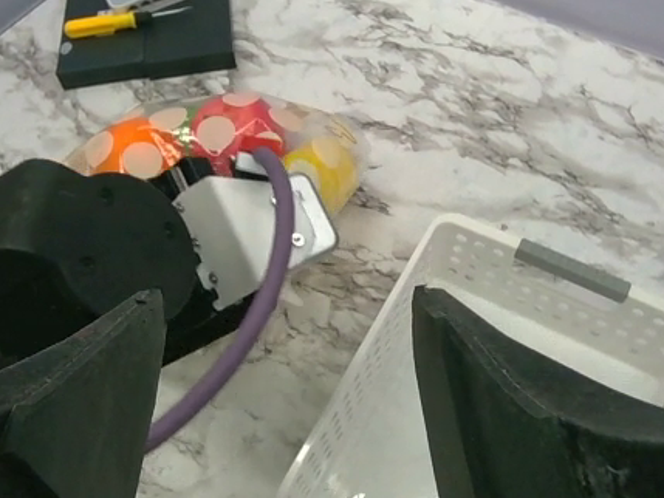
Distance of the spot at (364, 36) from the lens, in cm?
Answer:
69.6
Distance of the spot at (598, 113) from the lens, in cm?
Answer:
62.1
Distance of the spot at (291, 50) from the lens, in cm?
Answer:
69.1
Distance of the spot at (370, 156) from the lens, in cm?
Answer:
60.5
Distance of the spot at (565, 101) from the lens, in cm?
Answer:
63.2
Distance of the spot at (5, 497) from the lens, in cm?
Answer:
7.3
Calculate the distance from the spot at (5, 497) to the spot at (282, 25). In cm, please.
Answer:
70.8
